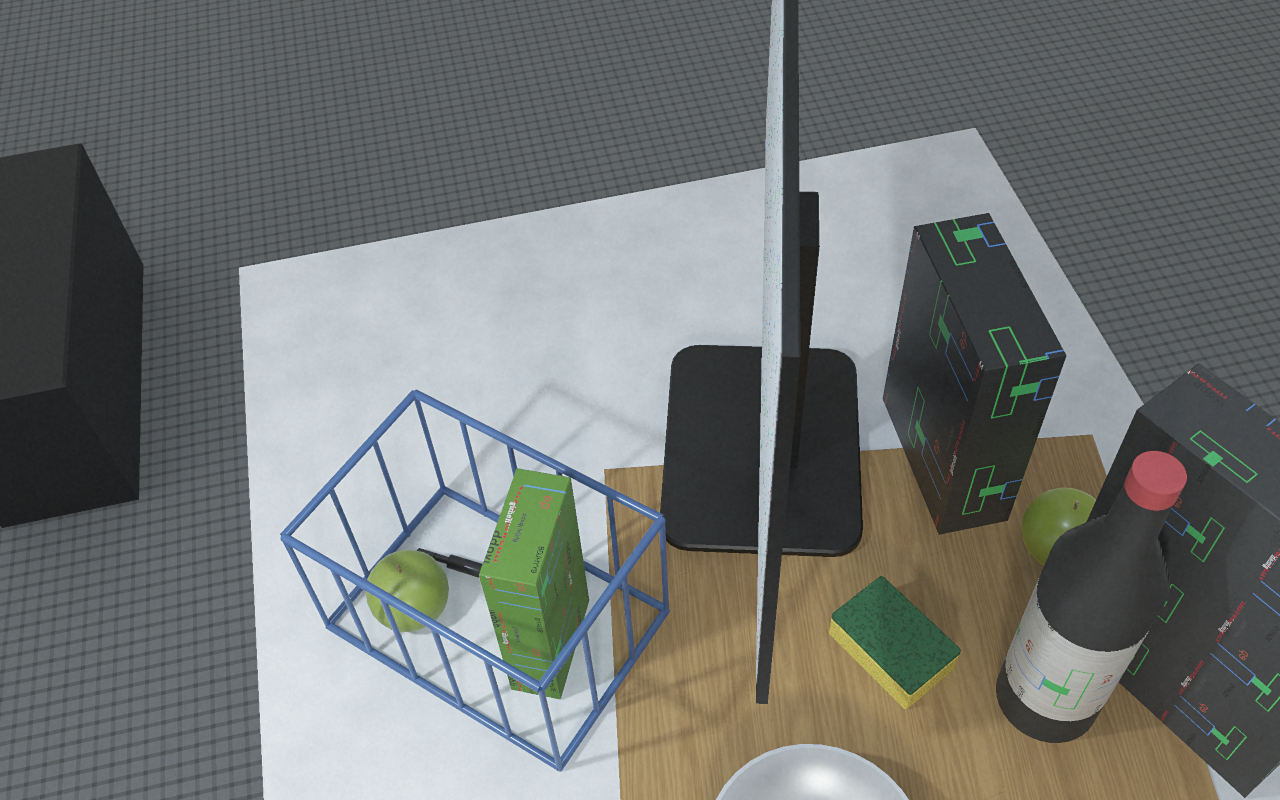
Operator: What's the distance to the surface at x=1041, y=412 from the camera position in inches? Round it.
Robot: 37 inches
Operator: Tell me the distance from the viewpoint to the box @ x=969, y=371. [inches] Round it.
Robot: 36 inches
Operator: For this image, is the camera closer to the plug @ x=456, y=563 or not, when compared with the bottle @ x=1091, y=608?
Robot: nope
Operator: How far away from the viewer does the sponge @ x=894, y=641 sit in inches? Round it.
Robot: 38 inches
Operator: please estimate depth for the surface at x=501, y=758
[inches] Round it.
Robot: 37 inches
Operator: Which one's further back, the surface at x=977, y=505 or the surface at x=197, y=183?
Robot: the surface at x=197, y=183
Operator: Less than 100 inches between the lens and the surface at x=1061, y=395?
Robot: yep
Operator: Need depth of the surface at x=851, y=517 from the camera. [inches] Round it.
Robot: 41 inches
